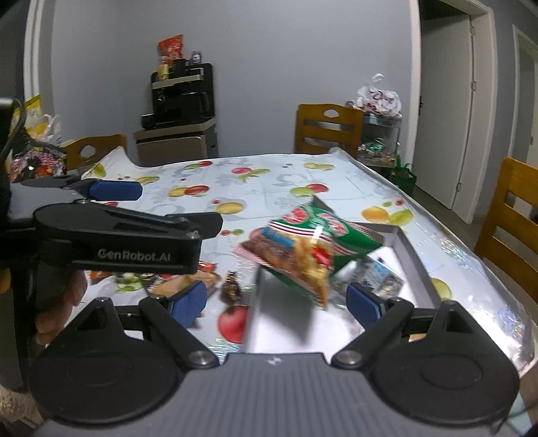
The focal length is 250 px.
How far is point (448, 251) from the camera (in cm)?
30.4
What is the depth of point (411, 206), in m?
0.42
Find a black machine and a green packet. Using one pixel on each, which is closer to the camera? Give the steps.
Black machine: pixel (98, 381), depth ≈ 3.7 cm
Green packet: pixel (307, 244), depth ≈ 22.2 cm
Comparison: 3.7 < 22.2
Answer: black machine
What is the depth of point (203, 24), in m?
1.14
